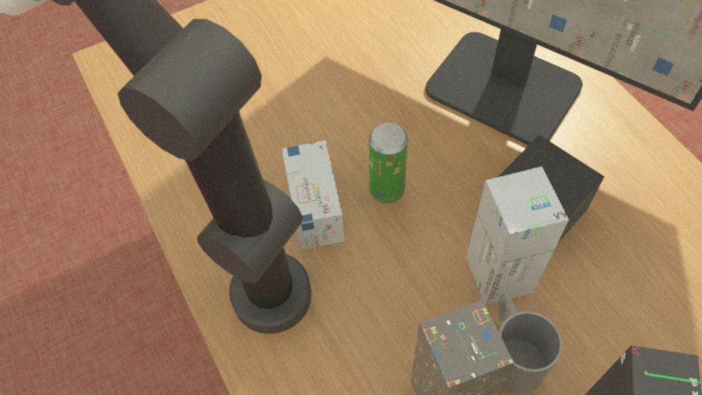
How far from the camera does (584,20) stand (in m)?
0.923

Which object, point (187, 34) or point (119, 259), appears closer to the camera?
point (187, 34)

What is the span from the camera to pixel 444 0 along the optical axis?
1047mm

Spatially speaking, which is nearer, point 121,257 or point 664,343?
point 664,343

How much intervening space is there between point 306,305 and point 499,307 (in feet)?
0.829

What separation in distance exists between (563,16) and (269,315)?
571 millimetres

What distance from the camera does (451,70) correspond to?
3.719 feet

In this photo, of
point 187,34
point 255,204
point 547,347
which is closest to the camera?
point 187,34

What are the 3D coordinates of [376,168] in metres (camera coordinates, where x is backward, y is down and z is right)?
(-0.939, -0.041, 0.035)

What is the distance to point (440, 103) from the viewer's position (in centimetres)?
110.6

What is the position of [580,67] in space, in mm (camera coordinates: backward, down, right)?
(-1141, -218, 386)

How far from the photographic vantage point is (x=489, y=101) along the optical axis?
3.596ft

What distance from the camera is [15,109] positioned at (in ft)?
6.371

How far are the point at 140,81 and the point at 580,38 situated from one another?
652 mm

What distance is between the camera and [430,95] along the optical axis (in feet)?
3.638

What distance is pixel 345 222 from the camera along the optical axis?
39.29 inches

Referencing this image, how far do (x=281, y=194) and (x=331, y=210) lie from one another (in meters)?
0.172
